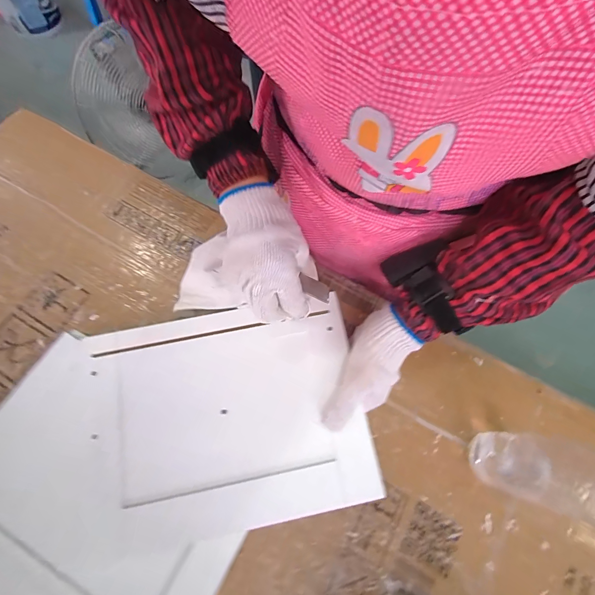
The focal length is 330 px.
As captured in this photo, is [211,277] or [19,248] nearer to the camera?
[211,277]

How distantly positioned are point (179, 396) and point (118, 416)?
63 millimetres

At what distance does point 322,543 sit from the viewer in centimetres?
33.8

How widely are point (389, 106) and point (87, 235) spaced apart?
0.456 m

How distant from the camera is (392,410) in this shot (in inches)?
14.96

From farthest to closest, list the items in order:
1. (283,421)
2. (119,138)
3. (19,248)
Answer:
(119,138) → (19,248) → (283,421)

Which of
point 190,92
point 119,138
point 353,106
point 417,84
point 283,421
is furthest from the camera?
point 119,138

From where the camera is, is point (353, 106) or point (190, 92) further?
point (190, 92)

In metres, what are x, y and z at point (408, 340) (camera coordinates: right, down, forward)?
(0.108, 0.042, 0.323)

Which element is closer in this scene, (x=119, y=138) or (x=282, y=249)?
(x=282, y=249)

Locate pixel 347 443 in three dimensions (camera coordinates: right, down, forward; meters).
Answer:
(0.050, 0.148, 0.335)

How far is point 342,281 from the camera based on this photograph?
0.440 meters

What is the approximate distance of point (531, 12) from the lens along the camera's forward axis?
0.110 meters

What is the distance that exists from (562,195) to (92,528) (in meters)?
0.480

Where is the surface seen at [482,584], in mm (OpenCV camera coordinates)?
(181, 281, 325)

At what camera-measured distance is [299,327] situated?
37.8 cm

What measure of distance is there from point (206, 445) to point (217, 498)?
5.0 cm

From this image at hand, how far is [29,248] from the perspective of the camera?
445 millimetres

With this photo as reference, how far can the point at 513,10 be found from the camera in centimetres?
11.0

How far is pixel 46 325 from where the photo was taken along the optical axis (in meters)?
0.409

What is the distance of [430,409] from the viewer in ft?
1.256

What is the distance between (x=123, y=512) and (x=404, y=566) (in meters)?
0.279

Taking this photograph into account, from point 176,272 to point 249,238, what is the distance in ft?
0.565
